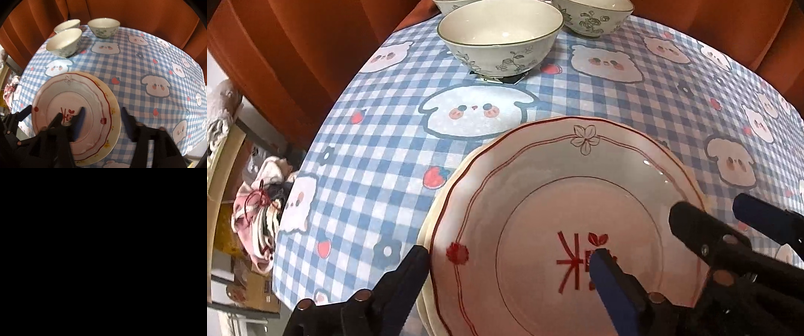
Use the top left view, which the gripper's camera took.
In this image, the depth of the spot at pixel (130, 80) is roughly 8 inches.
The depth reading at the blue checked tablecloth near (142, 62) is 9 inches.
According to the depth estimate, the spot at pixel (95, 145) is 4 inches from the camera.
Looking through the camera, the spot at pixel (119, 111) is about 5 inches away.
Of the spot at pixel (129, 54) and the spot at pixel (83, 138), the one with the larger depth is the spot at pixel (129, 54).
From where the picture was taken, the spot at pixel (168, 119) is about 6 inches away.
